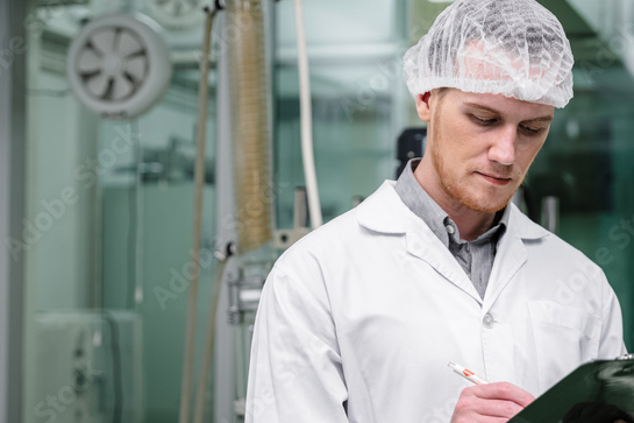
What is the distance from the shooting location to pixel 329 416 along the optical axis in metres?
1.31

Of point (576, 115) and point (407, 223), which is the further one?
point (576, 115)

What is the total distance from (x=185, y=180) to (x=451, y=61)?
1.87 meters

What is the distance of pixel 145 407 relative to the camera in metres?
3.19

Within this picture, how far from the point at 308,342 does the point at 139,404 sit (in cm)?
198

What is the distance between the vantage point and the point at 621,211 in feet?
9.69

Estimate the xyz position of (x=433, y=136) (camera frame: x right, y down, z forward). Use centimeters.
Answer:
(16, -10, 142)

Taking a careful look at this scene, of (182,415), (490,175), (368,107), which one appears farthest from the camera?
(368,107)

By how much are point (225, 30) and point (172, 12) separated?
0.81 m

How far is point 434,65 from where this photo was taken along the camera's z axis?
1436 millimetres

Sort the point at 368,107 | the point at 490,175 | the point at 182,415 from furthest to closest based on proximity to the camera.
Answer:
the point at 368,107 → the point at 182,415 → the point at 490,175

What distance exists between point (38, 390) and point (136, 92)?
1.01 metres

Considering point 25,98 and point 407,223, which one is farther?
point 25,98

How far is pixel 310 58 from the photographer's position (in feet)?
10.3

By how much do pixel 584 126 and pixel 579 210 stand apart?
0.77 feet

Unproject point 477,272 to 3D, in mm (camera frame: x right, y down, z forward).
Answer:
(220, 83, 1451)

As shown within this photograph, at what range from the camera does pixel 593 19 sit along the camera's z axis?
2.97 metres

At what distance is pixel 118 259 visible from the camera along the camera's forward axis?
3215mm

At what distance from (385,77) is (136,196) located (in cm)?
83

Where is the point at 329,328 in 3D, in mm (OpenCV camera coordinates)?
(16, 149, 1355)

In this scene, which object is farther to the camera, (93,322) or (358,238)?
(93,322)

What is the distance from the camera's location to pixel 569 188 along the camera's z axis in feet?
9.78

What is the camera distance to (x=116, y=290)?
3.21m
